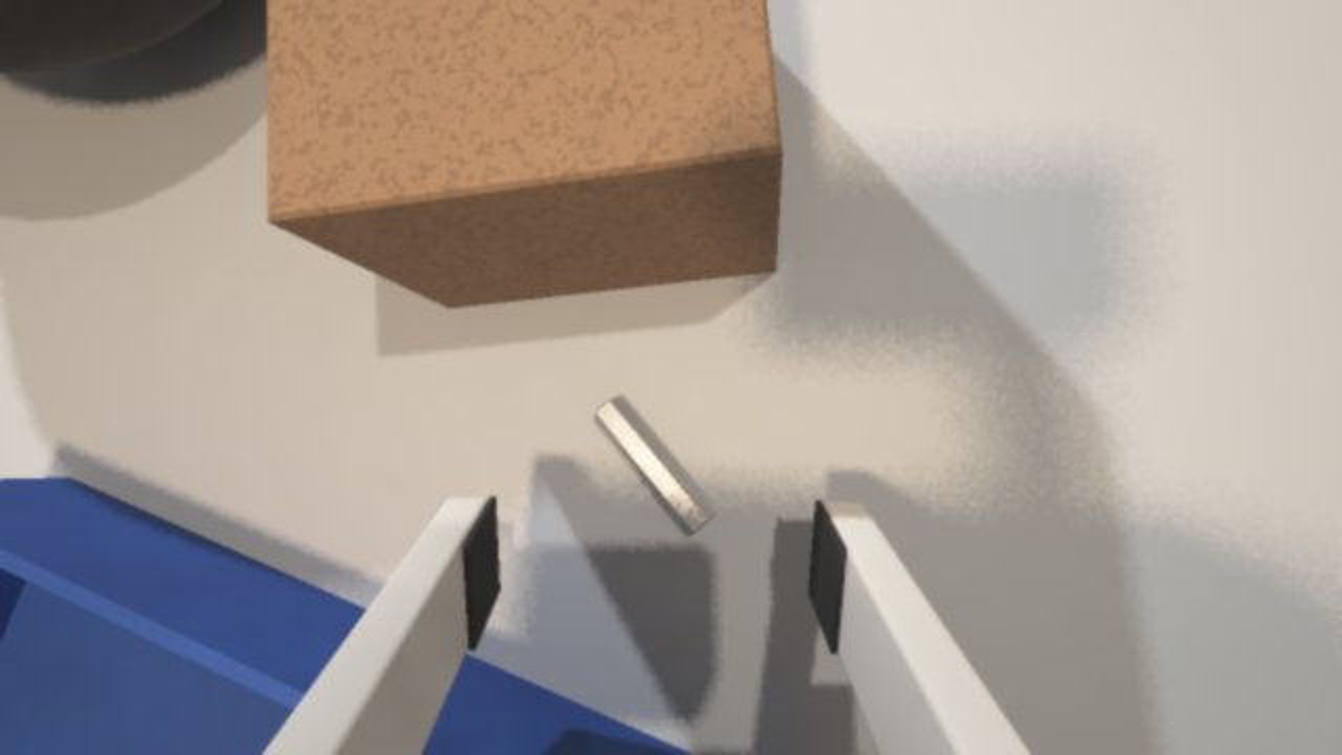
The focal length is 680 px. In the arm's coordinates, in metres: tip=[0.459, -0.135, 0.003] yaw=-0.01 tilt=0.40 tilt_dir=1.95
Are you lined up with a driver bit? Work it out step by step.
Driver bit: at (653, 466)
Spot straight below the gripper: (675, 530)
Offset right in the image ≈ -0.004 m
Offset up in the image ≈ 0.014 m
Image right, in the arm's axes = (cos(yaw), sin(yaw)) = (cos(-0.01), sin(-0.01)) = (1.000, -0.010)
Image up, in the arm's axes = (-sin(yaw), cos(yaw)) = (0.010, 1.000)
Move = offset right × image right + offset up × image up = -0.004 × (1.000, -0.010) + 0.014 × (0.010, 1.000) = (-0.004, 0.014) m
Goal = tip + move = (0.459, -0.135) + (-0.004, 0.014) = (0.455, -0.121) m
Distance to move = √((-0.004)² + 0.014²) = 0.015 m
Lined up (within 0.02 m)? 0.015 < 0.02, so yes
